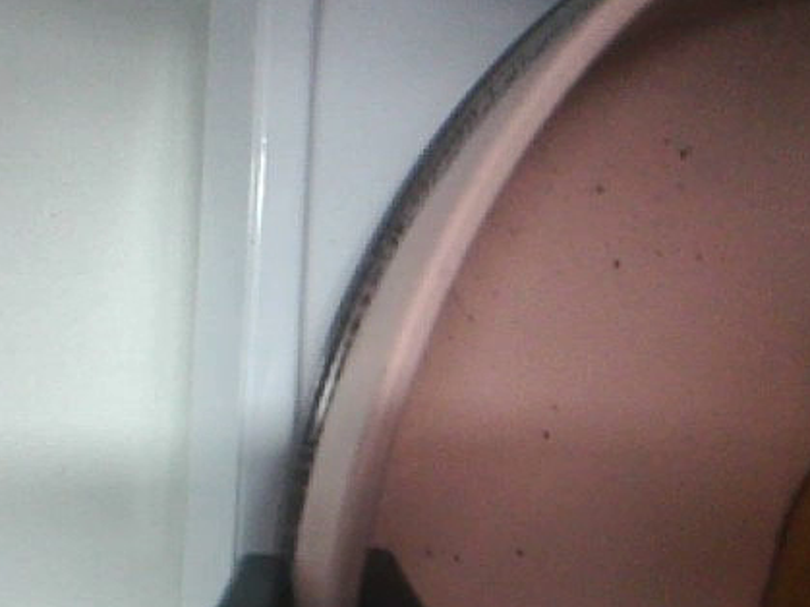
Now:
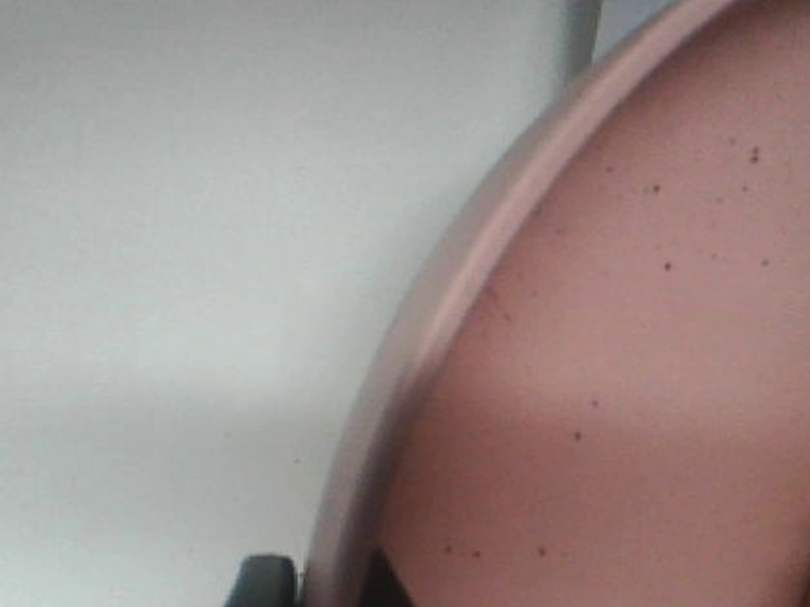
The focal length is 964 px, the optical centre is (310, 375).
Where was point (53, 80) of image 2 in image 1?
out of view
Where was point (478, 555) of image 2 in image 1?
moved
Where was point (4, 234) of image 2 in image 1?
out of view
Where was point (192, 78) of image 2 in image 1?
out of view
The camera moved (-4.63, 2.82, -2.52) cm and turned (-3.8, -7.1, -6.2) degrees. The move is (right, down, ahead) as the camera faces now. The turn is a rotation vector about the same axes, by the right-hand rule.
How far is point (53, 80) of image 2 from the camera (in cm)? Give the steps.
Same point in image 1: out of view, so can't triangulate
Estimated depth ~ 18.0 cm
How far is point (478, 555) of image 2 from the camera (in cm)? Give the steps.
Same point in image 1: it moved, so can't triangulate
Estimated depth ~ 13.4 cm
